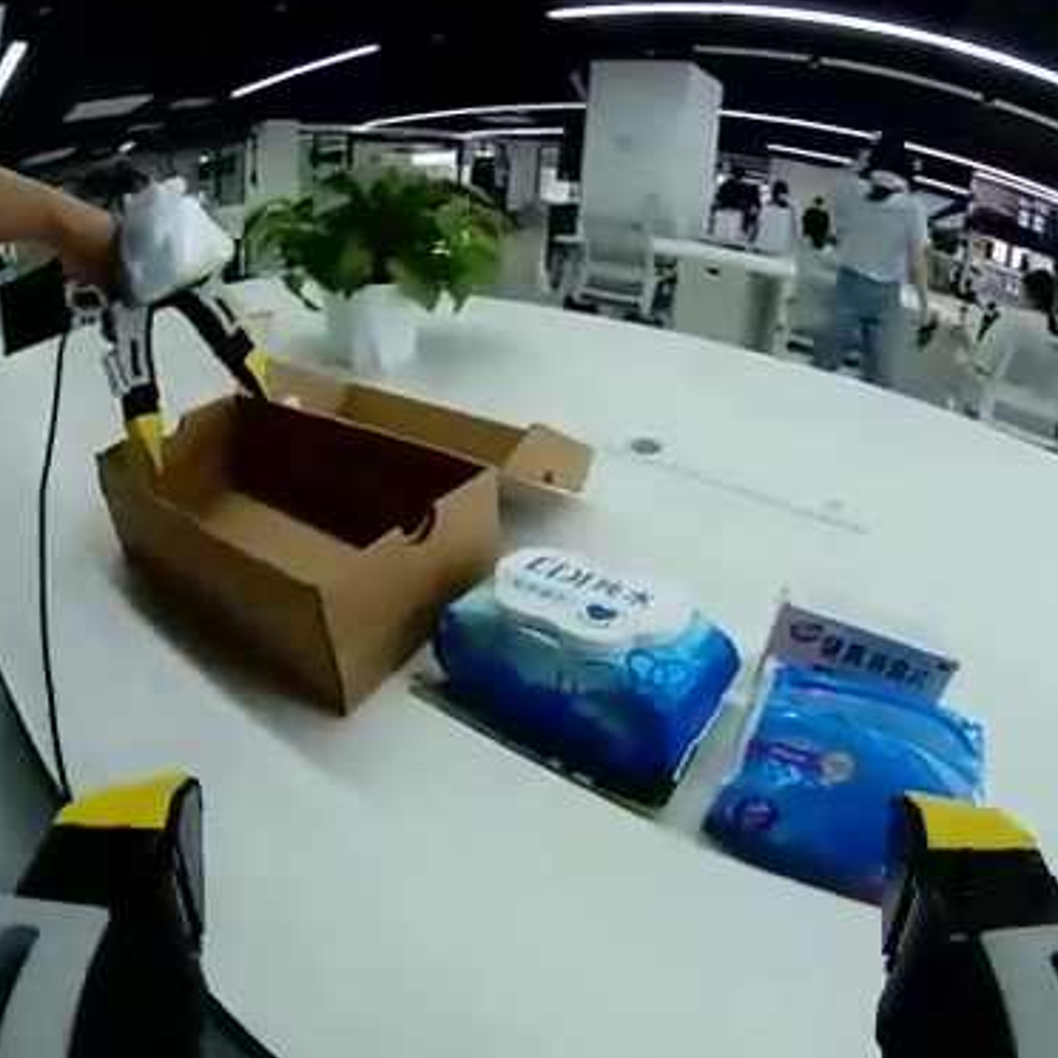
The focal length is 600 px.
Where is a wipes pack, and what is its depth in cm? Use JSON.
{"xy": [590, 664], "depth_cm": 27.3}
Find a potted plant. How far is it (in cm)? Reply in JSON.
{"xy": [393, 240], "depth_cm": 72.8}
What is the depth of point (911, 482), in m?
0.624
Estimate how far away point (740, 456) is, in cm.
64.2
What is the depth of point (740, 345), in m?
3.157
